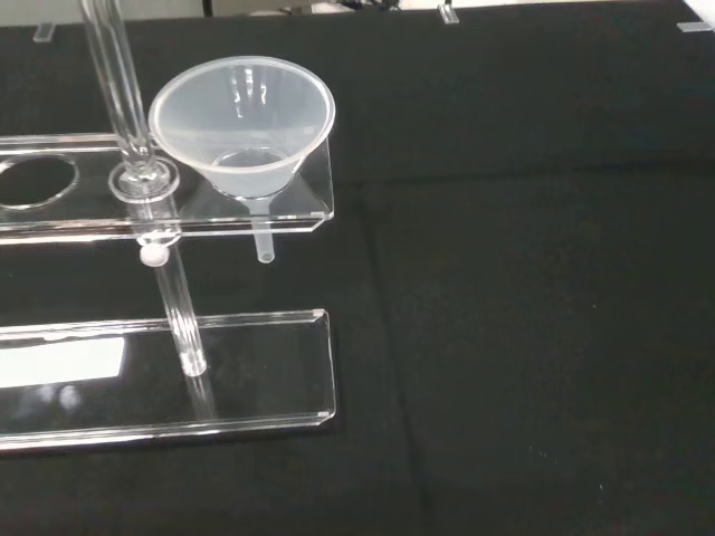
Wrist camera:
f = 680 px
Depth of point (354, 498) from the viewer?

~43.5 cm.

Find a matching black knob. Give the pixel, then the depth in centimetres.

Not found.

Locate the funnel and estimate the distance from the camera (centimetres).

(242, 122), 37.1 cm

